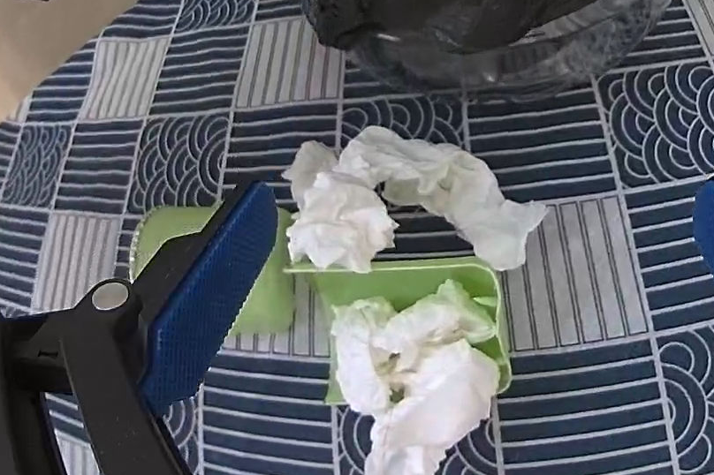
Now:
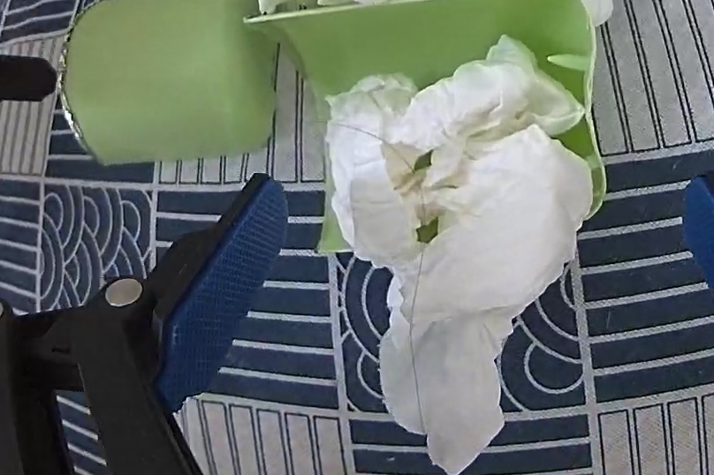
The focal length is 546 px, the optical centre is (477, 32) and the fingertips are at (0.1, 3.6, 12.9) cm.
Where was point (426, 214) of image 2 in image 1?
[395, 387]
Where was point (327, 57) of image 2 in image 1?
[332, 284]
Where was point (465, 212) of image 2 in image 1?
[419, 387]
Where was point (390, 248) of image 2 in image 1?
[372, 406]
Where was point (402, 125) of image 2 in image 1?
[381, 337]
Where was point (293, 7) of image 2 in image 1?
[315, 266]
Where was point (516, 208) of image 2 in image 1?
[450, 387]
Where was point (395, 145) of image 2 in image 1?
[376, 348]
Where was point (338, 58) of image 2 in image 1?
[340, 285]
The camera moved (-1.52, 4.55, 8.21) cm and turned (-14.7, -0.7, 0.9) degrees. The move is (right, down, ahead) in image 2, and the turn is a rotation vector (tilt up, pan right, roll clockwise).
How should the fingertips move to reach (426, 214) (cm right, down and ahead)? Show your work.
Match in image 1: (395, 387)
Lens distortion: too large to triangulate
Depth by eye ≈ 12.1 cm
Right of the camera ≈ -1.2 cm
Down from the camera ≈ 4.2 cm
From the fingertips = (right, down, depth) - fingertips = (-1.2, 4.2, 12.1) - (0.1, 3.6, 12.9) = (-1.3, 0.6, -0.8) cm
Between the fingers? yes
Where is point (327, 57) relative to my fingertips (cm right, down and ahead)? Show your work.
Match in image 1: (332, 284)
Lens distortion: too large to triangulate
Depth by eye ≈ 14.1 cm
Right of the camera = (x - centre x) × depth / focal length = (327 - 477) × 14.1 / 546 = -3.9 cm
Down from the camera = (y - centre y) × depth / focal length = (57 - 32) × 14.1 / 546 = 0.6 cm
From the fingertips = (right, down, depth) - fingertips = (-3.9, 0.6, 14.1) - (0.1, 3.6, 12.9) = (-4.0, -3.0, 1.2) cm
Between the fingers? no
